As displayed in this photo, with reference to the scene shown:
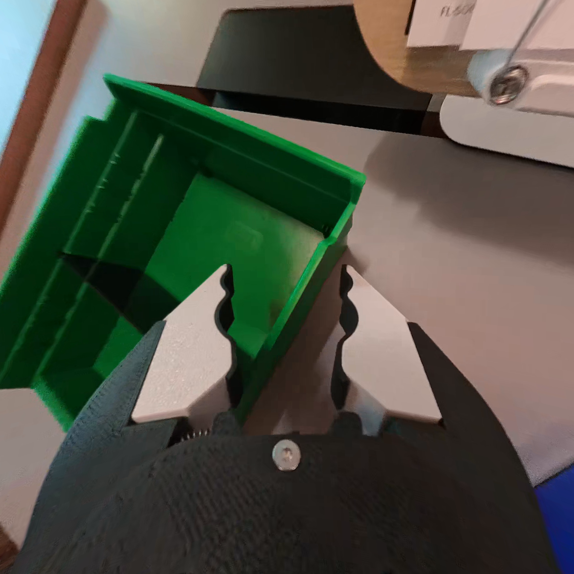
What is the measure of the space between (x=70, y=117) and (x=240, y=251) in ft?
1.202

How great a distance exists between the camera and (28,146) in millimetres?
372

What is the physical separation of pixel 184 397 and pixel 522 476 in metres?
0.078

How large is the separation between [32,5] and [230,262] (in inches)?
21.21

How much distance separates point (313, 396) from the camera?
20.8cm

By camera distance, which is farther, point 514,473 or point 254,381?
point 254,381

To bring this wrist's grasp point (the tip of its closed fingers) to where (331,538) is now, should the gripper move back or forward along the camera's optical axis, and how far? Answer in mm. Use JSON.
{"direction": "back", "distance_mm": 113}

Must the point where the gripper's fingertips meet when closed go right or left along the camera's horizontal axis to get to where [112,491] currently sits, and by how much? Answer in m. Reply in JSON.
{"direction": "left", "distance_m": 0.032}

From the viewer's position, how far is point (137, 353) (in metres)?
0.077

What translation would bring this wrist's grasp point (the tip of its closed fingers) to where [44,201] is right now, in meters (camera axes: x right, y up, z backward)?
(-0.183, 0.050, -0.028)

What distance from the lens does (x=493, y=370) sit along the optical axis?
171 mm

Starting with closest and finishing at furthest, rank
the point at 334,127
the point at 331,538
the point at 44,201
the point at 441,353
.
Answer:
the point at 331,538 < the point at 441,353 < the point at 44,201 < the point at 334,127

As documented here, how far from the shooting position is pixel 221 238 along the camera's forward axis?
0.247m

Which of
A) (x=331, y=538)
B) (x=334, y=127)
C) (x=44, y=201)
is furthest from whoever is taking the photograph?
(x=334, y=127)

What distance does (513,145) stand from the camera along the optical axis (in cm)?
17.6

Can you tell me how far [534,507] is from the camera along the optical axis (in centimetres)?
4.6

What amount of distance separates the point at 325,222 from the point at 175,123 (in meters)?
0.134

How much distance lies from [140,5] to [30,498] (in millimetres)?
659

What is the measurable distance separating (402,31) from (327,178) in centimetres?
6.6

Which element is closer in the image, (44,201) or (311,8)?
(44,201)

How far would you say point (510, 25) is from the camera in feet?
0.278

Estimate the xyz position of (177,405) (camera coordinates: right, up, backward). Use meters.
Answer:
(-0.028, -0.031, -0.062)

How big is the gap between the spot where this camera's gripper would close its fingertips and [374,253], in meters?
0.091

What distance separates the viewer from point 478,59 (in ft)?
0.322

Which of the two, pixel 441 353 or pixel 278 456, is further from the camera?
pixel 441 353

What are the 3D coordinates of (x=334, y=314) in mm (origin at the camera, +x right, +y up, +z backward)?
(41, -24, -209)

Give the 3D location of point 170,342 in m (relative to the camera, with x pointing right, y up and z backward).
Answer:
(-0.039, -0.018, -0.081)
